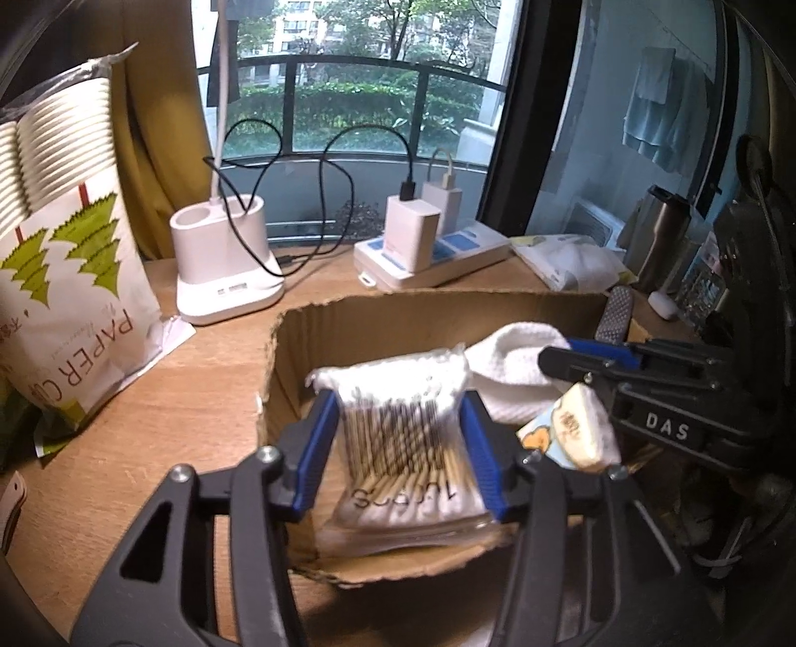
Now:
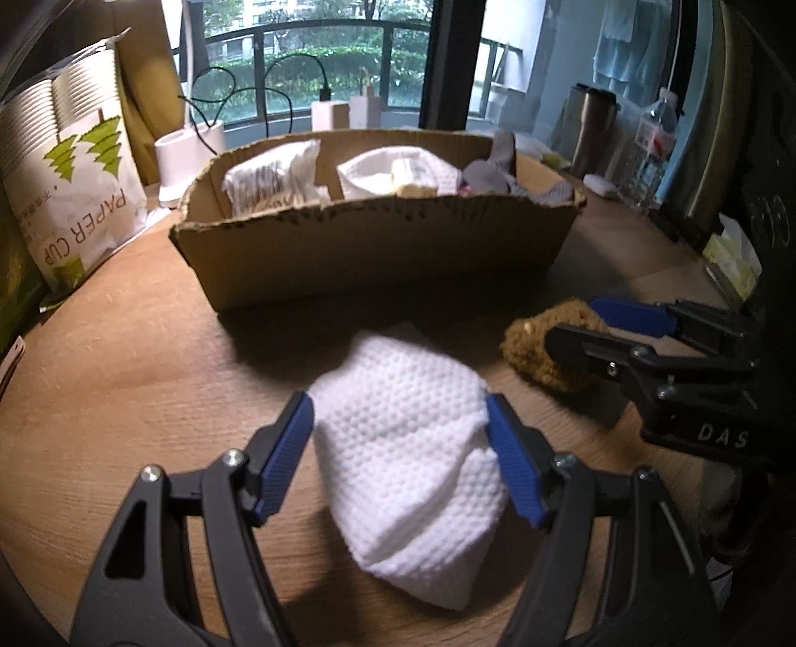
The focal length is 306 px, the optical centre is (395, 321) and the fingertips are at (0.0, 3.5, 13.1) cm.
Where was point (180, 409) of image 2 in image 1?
out of view
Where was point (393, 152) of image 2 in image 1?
[525, 329]
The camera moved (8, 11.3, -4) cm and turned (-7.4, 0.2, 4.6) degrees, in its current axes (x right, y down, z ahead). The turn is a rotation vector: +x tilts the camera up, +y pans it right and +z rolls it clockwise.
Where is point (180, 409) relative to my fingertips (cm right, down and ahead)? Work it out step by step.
In image 1: out of view, so can't triangulate
Depth by eye ≈ 12.5 cm
Right of the camera ≈ -11.2 cm
Down from the camera ≈ 4.6 cm
Offset = (right, down, depth) - fingertips = (-11.2, 4.6, 12.5) - (0.0, 3.5, 13.1) = (-11.2, 1.1, -0.6) cm
Between the fingers? no
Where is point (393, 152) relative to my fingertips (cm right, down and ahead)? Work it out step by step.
In image 1: (525, 329)
Lens distortion: too large to triangulate
Depth by eye ≈ 21.7 cm
Right of the camera ≈ -0.2 cm
Down from the camera ≈ -13.5 cm
Offset = (right, down, depth) - fingertips = (-0.2, -13.5, 21.7) - (0.0, 3.5, 13.1) = (-0.2, -17.0, 8.6) cm
Between the fingers? no
